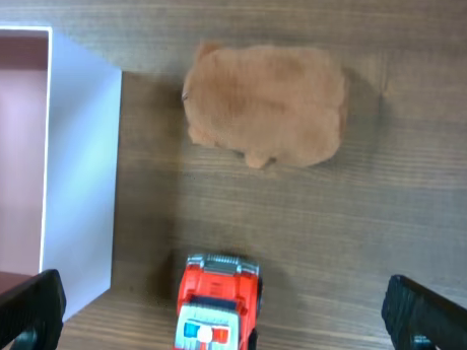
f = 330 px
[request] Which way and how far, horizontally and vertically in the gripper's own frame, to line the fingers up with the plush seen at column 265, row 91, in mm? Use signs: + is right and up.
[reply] (+19, +33)
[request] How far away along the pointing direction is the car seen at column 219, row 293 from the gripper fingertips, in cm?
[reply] 9.5
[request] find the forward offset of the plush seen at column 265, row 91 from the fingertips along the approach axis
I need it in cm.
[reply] 11.1
